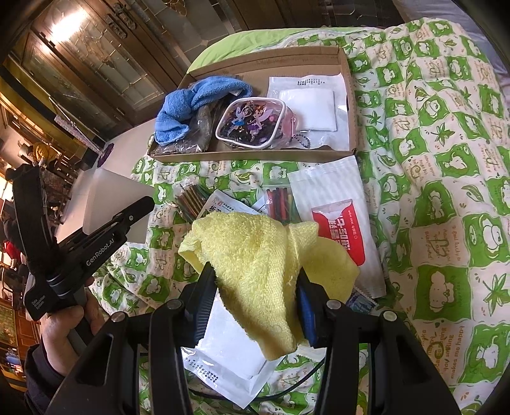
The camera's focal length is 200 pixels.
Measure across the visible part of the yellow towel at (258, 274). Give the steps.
Real span ≈ 7.0 cm
Edges: (223, 304), (318, 225)
Apparent span = √((318 − 223)² + (304 − 225)²) = 124 px
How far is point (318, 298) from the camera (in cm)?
8.1
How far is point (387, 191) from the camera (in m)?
0.169
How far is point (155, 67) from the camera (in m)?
0.947
